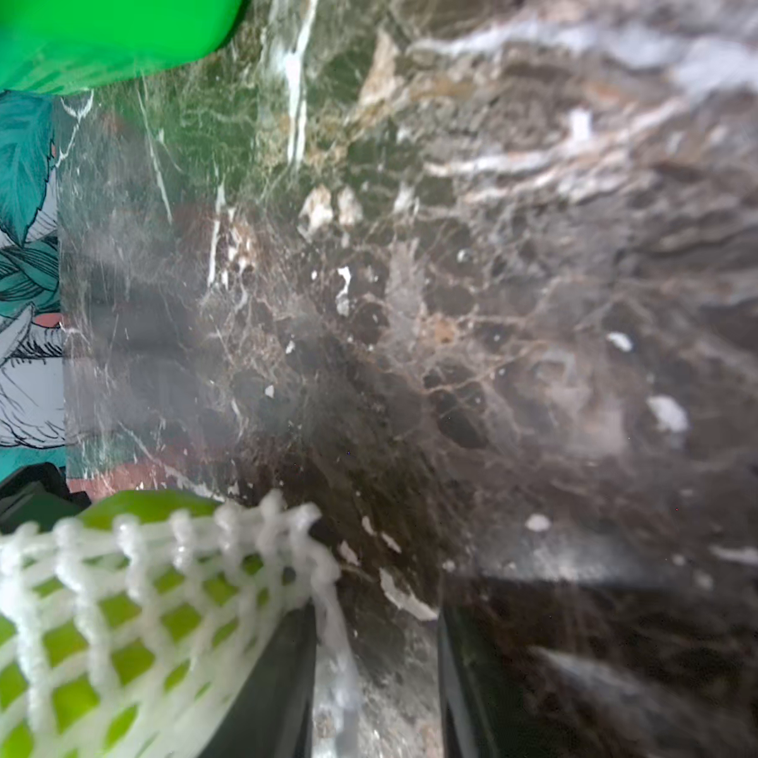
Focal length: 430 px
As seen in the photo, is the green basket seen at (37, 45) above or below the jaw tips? Above.
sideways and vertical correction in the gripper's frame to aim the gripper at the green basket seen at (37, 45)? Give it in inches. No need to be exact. Left: 4 in, then up: 5 in.
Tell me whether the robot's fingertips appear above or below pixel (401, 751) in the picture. Above.
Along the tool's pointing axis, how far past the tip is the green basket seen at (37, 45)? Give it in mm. About 112 mm.
